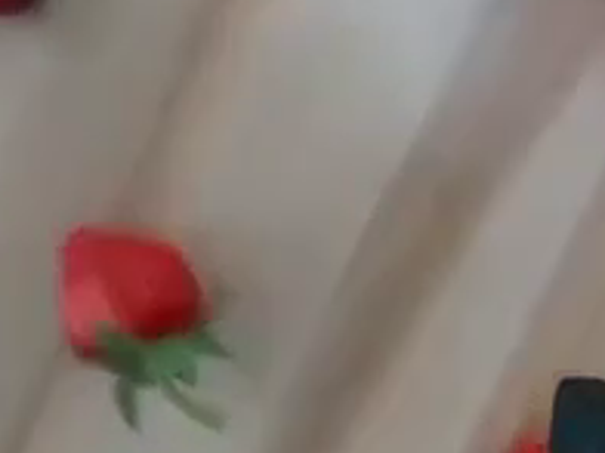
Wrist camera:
1. Give me the range from the camera to pixel (208, 405). (in centimeters) A rough figure will do. Just the number.
25
2. Could you estimate how far pixel (115, 306) is from the camera (centimeters)? A rough figure will do. Just the number.
21
3. Range to pixel (267, 248) (centimeters)? A rough figure will do. Just the number.
24
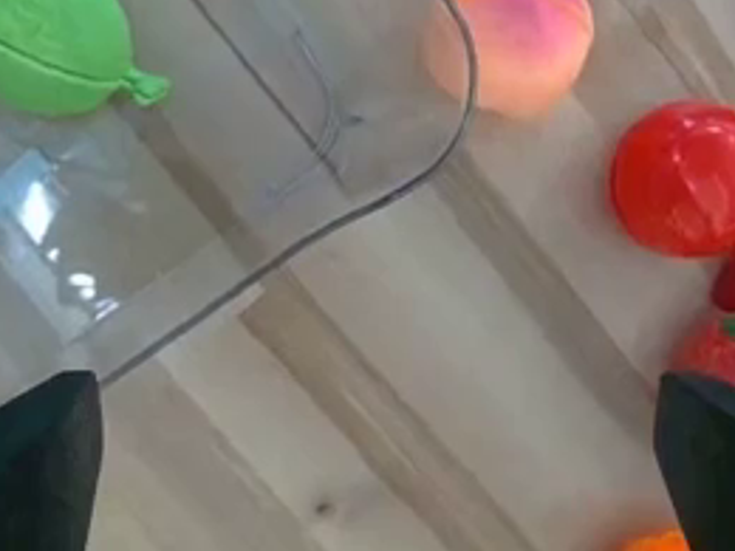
4. Give me the range from the camera to pixel (535, 235). (in centimeters) A rough figure will do. Just the number.
34
5. Could you estimate how far pixel (394, 275) is from the camera (centimeters)? A rough figure will do. Just the number.
33
6. Range to pixel (388, 484) (centimeters)? A rough figure will do. Just the number.
34
